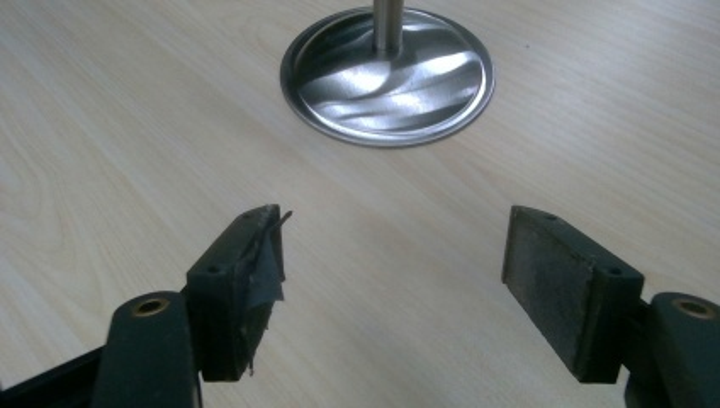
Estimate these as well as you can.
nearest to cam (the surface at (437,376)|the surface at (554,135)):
the surface at (437,376)
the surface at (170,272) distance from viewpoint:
18 cm
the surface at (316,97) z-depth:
24 cm
